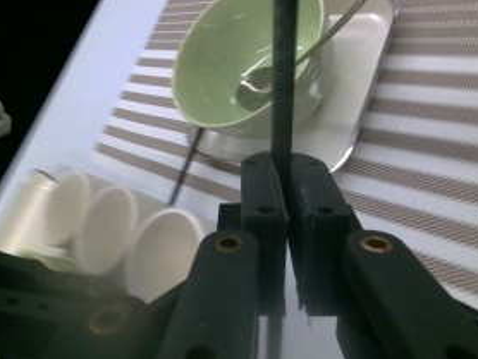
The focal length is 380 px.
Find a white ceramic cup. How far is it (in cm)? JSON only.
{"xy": [66, 205], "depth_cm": 31.0}
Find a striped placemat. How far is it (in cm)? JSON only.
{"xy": [477, 172], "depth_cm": 20.4}
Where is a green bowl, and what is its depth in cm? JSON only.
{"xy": [226, 48], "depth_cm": 30.1}
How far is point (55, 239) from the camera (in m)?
0.30
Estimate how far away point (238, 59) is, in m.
0.31
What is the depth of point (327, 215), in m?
0.08
